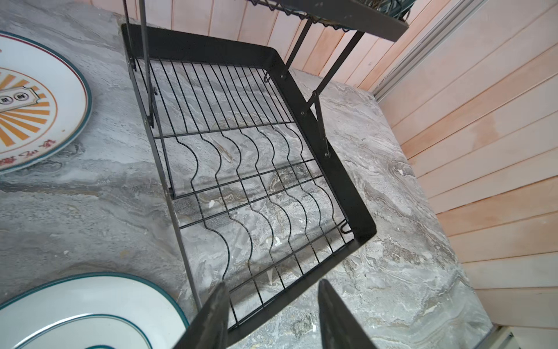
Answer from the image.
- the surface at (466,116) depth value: 55.3 cm
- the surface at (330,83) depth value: 61.8 cm
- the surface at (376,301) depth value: 34.6 cm
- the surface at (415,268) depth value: 42.4 cm
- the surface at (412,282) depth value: 40.4 cm
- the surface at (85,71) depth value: 29.8 cm
